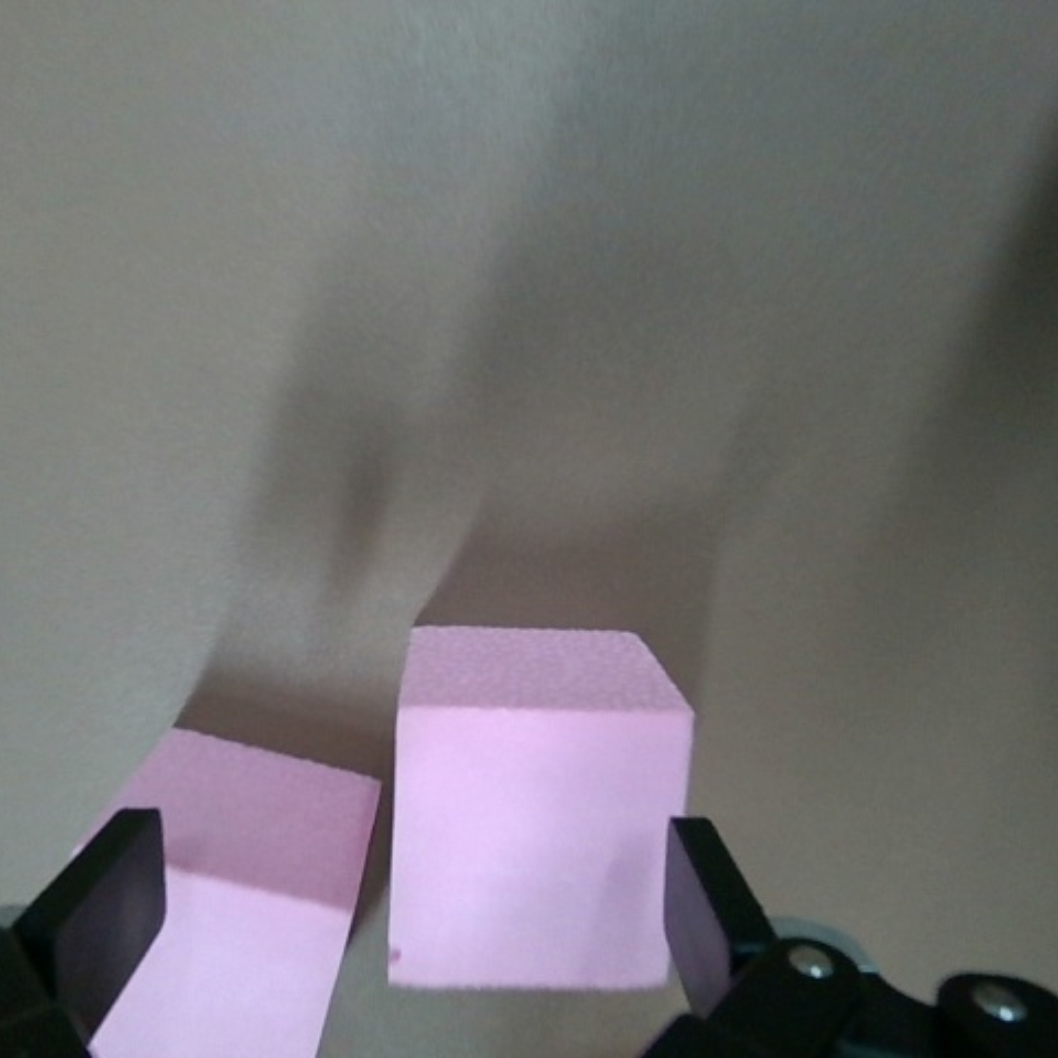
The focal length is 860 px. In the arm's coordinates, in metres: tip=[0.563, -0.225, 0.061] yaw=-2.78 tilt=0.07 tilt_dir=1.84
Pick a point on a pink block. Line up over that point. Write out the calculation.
Pink block: pixel (543, 748)
Going straight down, the gripper lands at: (419, 837)
Gap right in the picture ~ 0.025 m
Gap up in the picture ~ 0.018 m
Picture right, in the arm's axes = (cos(yaw), sin(yaw)) = (cos(-2.78), sin(-2.78)) = (-0.935, -0.354)
Picture up, in the arm's axes = (-sin(yaw), cos(yaw)) = (0.354, -0.935)
Move = gap right * picture right + gap up * picture up = 0.025 * (-0.935, -0.354) + 0.018 * (0.354, -0.935) = (-0.017, -0.026) m
New position = tip + move = (0.563, -0.225) + (-0.017, -0.026) = (0.546, -0.251) m
Distance to move = sqrt((-0.017)**2 + (-0.026)**2) = 0.031 m
Lined up already (within 0.02 m)? 0.031 >= 0.02, so no
